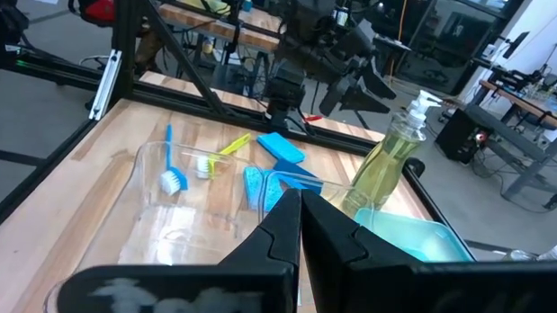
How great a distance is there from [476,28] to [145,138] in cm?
526.0

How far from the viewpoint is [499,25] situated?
4.190 meters

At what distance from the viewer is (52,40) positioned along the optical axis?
8.681 ft

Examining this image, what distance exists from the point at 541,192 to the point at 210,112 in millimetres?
4819

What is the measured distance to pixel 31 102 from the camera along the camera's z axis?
6.391ft

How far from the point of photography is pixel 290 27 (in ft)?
1.487

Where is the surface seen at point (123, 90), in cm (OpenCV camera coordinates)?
(-34.3, -14.6, 64.6)

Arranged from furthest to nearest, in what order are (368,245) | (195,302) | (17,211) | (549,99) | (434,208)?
(549,99) → (434,208) → (17,211) → (368,245) → (195,302)

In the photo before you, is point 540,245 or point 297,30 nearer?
point 297,30

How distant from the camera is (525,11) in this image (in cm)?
400.5

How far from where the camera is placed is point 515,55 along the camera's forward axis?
419.0 cm

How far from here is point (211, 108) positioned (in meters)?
0.719

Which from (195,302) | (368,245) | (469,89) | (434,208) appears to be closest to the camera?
(195,302)

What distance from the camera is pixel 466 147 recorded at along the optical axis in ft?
11.489

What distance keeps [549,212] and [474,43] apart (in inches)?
101.96

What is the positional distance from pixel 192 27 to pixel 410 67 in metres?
4.148

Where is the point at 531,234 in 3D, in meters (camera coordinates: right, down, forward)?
(2.471, 0.761, 2.807)

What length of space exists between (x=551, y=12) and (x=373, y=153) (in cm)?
514.0

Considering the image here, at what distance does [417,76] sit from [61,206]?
5.249 m

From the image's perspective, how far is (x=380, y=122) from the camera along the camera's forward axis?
3665mm

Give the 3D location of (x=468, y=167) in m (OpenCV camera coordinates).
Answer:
(2.445, 0.145, 3.714)

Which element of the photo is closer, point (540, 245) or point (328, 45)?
point (328, 45)

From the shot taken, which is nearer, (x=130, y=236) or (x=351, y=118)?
(x=130, y=236)
